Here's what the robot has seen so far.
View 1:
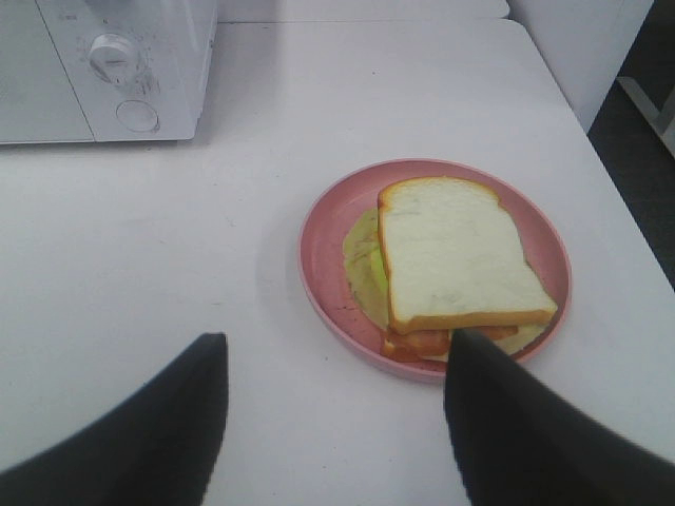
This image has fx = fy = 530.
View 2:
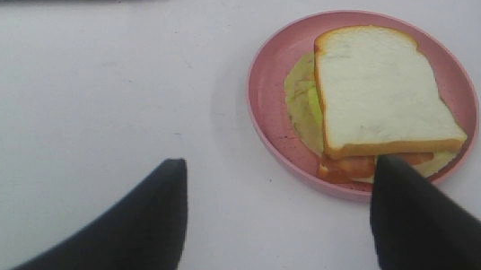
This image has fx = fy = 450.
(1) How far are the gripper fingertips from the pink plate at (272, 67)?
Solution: about 32.6 centimeters
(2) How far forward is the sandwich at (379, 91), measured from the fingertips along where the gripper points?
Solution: about 24.3 centimeters
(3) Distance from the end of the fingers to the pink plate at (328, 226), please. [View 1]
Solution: about 32.6 centimeters
